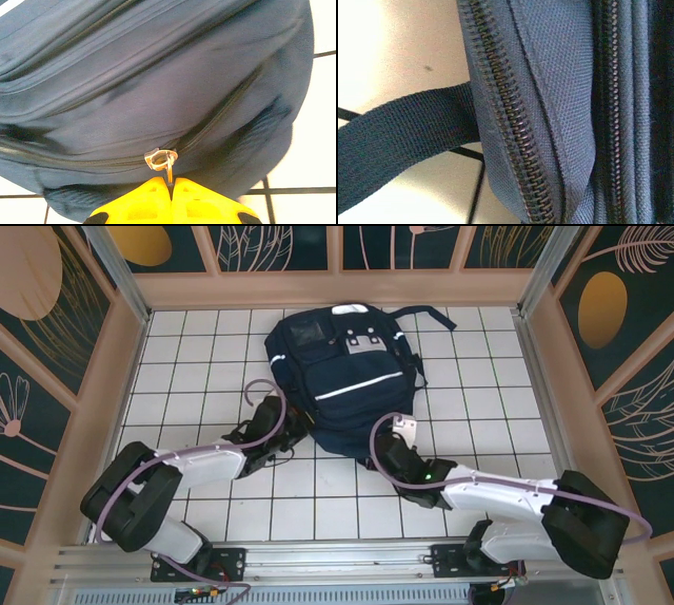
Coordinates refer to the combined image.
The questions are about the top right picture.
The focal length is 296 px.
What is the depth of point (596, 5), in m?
0.081
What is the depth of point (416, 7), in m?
0.132
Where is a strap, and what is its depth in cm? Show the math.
Position in the image: (390, 149)
Edge pixels: (363, 114), (397, 175)
Span in the image = √((397 - 363)² + (175 - 114)²) = 70 px
True span ≈ 2.6 cm
Depth = focal length · true span / span in the image = 296 · 2.6 / 70 = 11.0 cm
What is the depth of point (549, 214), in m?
0.071
